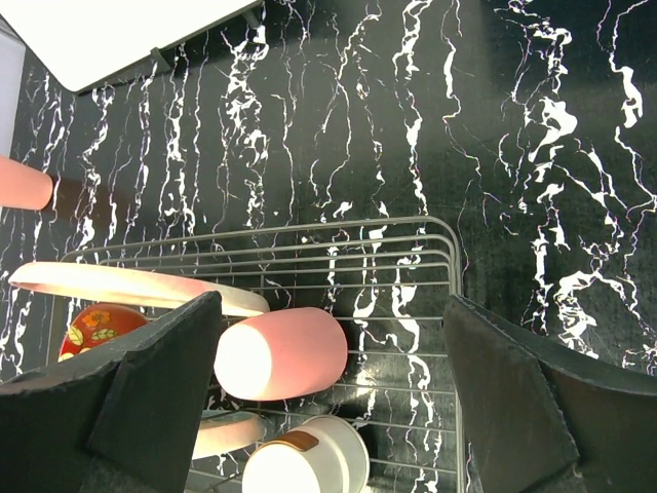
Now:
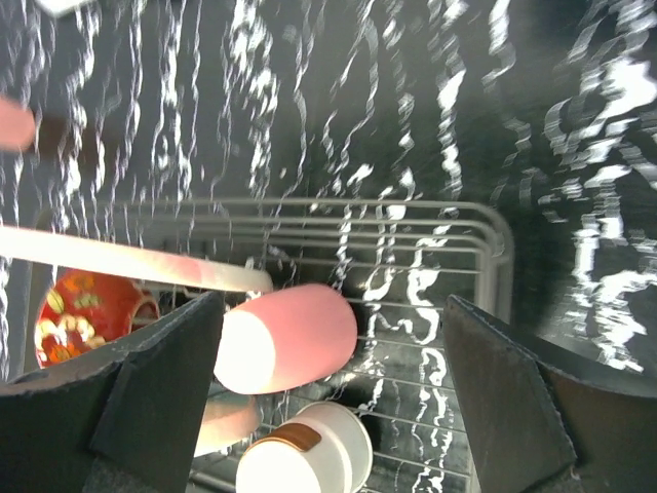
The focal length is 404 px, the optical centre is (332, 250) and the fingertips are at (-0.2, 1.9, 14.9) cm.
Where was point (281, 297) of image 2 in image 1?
[278, 315]
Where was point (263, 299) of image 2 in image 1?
[261, 317]
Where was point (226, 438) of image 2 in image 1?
[232, 442]
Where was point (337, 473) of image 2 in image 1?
[335, 474]
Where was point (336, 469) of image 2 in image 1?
[334, 470]
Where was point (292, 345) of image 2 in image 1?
[288, 356]
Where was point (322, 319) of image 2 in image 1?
[316, 335]
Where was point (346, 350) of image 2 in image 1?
[339, 364]
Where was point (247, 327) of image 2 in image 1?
[246, 338]
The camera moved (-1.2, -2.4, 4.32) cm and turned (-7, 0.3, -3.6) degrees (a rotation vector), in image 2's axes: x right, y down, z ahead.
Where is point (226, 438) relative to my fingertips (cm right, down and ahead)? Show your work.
In image 1: (232, 442)
Lens distortion: small
With the camera's turn undone = (232, 442) rotated by (7, -0.3, 3.6) degrees = (225, 379)
Parallax in y = 379 − 438 = -59 px
Pixels from centre = 379 − 250 = 129 px
Depth = (focal length × move down − pixels from centre × move ahead) / parallax = (404 × (-2.4) − 129 × 4.32) / (-59) = (-969.6 − 557.28) / (-59) = -1526.88 / (-59) = 25.9 cm
Right of the camera = (x − centre x) × depth / focal length = (226 − 332) × 25.9 / 404 = -6.8 cm
Down from the camera = (y − centre y) × depth / focal length = (438 − 250) × 25.9 / 404 = 12.1 cm
From the fingertips = (right, down, depth) − fingertips = (-6.8, 12.1, 25.9) − (-0.2, 1.9, 14.9) = (-6.6, 10.2, 11.0) cm
Between the fingers? no
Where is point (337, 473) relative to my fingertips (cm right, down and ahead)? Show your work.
In image 1: (335, 474)
Lens distortion: small
With the camera's turn undone = (335, 474) rotated by (7, -0.3, 3.6) degrees = (321, 413)
Parallax in y = 413 − 473 = -60 px
Pixels from centre = 413 − 250 = 163 px
Depth = (focal length × move down − pixels from centre × move ahead) / parallax = (404 × (-2.4) − 163 × 4.32) / (-60) = (-969.6 − 704.16) / (-60) = -1673.76 / (-60) = 27.9 cm
Right of the camera ≈ 0.3 cm
Down from the camera ≈ 15.6 cm
From the fingertips = (right, down, depth) − fingertips = (0.3, 15.6, 27.9) − (-0.2, 1.9, 14.9) = (0.5, 13.7, 13.0) cm
Between the fingers? no
